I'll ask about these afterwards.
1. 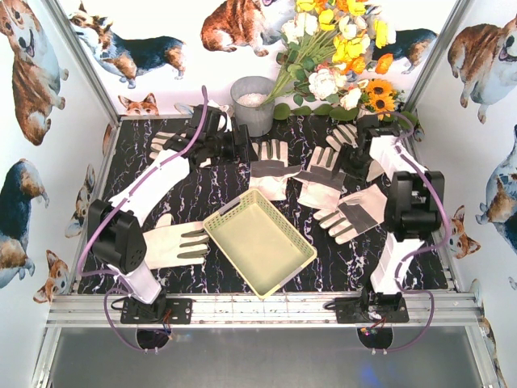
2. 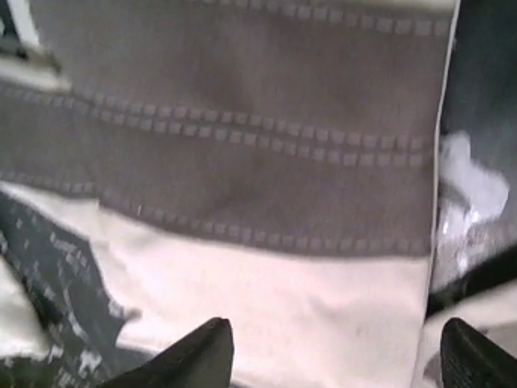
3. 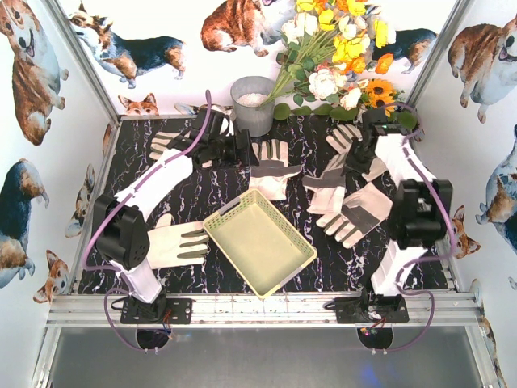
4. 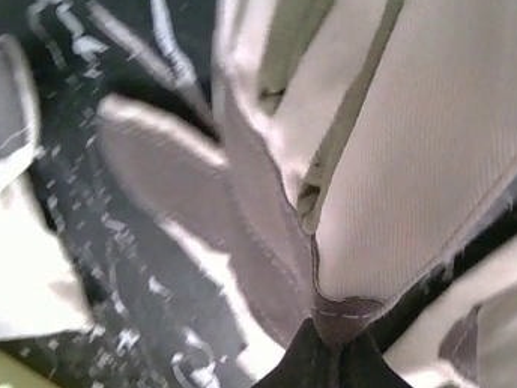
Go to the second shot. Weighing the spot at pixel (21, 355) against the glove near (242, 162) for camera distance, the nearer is the glove near (242, 162).
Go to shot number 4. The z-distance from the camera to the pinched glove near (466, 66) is 13.7 centimetres.
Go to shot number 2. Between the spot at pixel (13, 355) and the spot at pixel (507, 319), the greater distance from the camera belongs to the spot at pixel (13, 355).
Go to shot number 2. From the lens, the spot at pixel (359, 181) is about 16.3 centimetres away.
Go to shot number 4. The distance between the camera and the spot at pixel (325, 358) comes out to 10.9 centimetres.
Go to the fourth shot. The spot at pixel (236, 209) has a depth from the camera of 24.9 centimetres.
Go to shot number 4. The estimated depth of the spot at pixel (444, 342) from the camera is 23.5 centimetres.
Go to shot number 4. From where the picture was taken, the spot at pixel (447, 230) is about 13.8 centimetres away.
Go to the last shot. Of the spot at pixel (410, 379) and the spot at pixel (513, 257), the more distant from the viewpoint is the spot at pixel (410, 379).
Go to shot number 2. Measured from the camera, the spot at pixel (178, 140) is 18.0 centimetres away.
